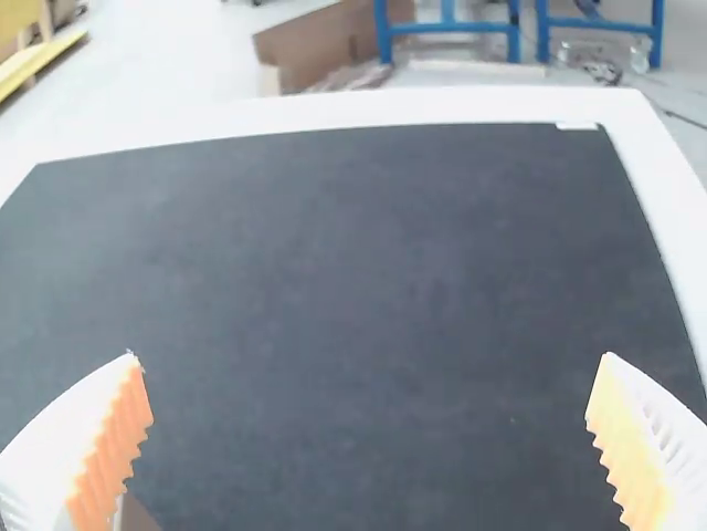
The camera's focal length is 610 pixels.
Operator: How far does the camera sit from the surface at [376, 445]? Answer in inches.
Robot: 18.9 in
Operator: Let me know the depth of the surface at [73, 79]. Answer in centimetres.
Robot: 431.6 cm
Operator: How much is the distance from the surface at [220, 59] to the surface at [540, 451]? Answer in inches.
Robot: 157.5 in
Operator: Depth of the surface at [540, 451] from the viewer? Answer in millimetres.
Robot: 453 mm
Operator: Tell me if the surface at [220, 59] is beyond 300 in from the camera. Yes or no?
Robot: No
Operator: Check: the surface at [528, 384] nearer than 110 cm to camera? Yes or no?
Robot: Yes
